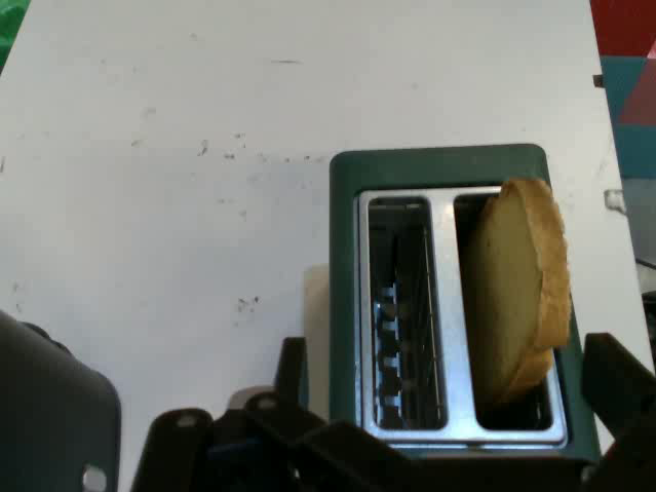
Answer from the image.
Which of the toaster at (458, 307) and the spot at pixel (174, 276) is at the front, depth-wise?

the toaster at (458, 307)

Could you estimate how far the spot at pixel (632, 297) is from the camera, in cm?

~48.2 cm

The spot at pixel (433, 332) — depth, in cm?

~32.9 cm

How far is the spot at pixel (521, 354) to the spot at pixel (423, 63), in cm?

~40.0 cm

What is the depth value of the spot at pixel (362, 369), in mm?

~310 mm

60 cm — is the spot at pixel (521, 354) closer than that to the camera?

yes

